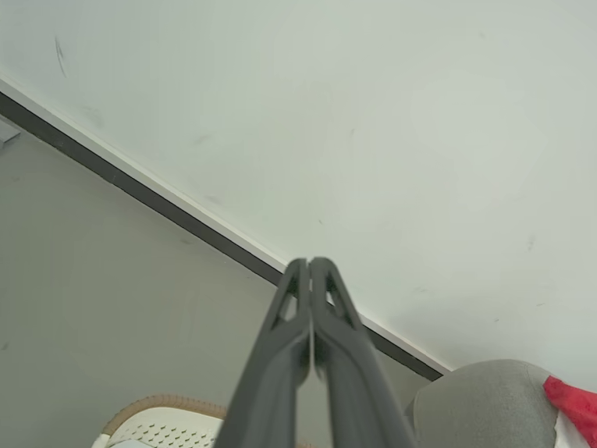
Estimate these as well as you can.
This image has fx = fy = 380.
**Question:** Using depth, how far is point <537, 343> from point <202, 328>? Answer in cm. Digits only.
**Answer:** 78.8

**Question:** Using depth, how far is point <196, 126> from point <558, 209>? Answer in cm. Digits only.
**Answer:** 68.5

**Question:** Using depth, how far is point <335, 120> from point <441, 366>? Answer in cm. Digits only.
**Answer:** 69.0

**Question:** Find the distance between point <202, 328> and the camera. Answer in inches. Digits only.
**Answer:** 26.3

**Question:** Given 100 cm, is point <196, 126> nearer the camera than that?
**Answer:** Yes.

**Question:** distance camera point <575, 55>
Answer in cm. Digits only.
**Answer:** 56.6

